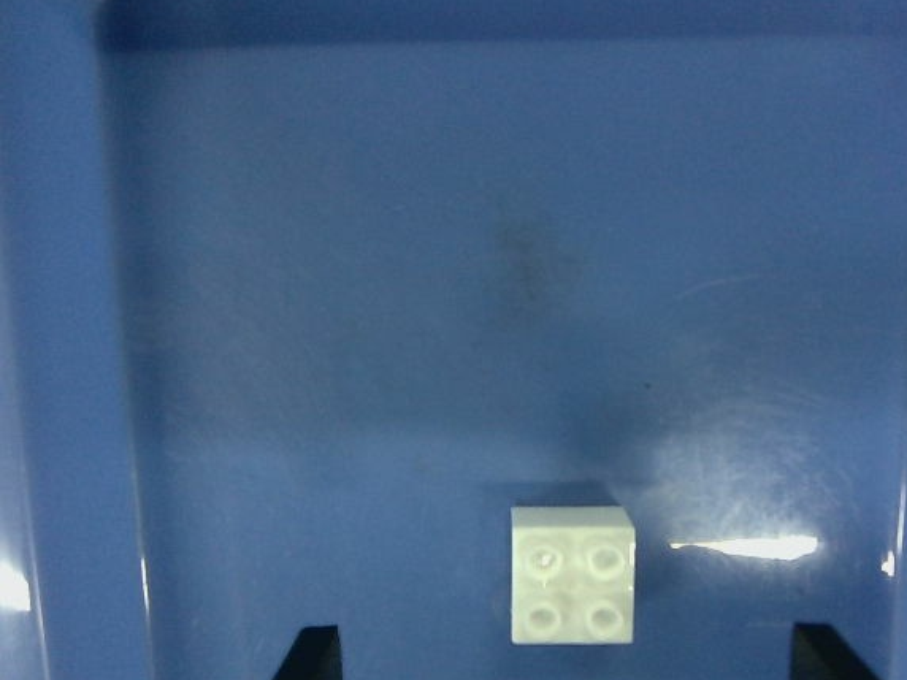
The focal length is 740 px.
Side to side, the width of the block at [573, 553] is about 3 centimeters.
In this image, the depth of the block at [573, 553] is roughly 20 centimeters.
